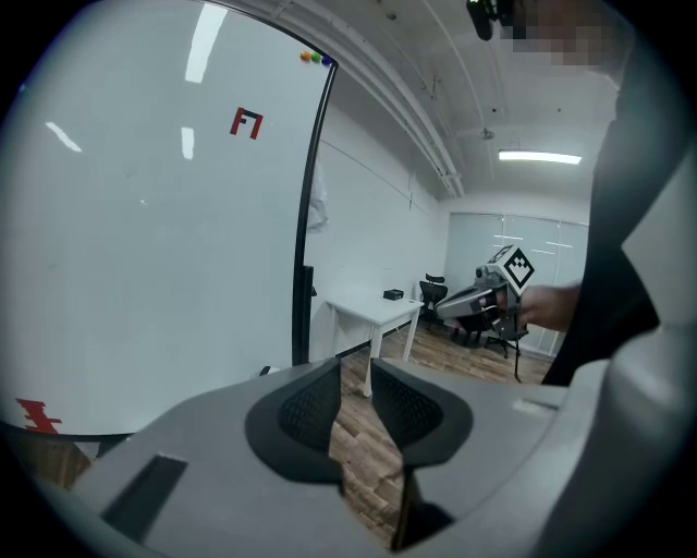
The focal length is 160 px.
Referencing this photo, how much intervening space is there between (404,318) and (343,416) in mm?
2203

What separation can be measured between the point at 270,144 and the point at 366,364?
2056 millimetres

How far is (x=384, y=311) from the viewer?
1416 mm

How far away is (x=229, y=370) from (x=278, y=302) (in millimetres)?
164

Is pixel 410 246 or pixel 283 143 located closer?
pixel 283 143

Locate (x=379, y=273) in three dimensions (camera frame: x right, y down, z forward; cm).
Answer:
(37.8, -7.1, 212.3)

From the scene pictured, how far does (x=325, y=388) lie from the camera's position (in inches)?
3.36

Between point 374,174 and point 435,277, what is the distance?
79.47 inches

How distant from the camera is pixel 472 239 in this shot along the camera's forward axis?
2974mm

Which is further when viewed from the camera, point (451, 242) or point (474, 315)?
point (451, 242)

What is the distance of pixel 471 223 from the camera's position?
2.970 metres

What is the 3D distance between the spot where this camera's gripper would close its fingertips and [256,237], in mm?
256

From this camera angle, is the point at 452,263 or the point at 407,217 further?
the point at 452,263

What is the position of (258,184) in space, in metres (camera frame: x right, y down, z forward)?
(-0.157, -0.161, 0.238)

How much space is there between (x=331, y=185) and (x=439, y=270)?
3107 millimetres

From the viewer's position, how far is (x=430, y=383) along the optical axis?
0.211 feet

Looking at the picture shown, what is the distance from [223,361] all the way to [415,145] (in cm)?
356.4

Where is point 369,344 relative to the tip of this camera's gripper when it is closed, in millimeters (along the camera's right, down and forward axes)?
(269, 911, 2165)

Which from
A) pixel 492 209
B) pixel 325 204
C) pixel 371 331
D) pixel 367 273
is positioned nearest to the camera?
pixel 325 204

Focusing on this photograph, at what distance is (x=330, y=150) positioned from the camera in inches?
50.56

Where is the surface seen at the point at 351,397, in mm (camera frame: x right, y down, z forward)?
(6, 1070, 1291)

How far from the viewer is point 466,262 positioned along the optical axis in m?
3.067

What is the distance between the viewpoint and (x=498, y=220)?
8.406 feet

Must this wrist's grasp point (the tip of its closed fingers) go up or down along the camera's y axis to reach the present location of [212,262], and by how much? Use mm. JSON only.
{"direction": "up", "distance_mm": 79}

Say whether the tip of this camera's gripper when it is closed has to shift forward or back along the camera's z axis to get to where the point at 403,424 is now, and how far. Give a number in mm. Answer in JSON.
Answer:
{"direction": "back", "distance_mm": 40}

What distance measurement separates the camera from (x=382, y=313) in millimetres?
1337

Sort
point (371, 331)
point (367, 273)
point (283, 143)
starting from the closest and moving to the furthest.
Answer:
point (283, 143) → point (367, 273) → point (371, 331)
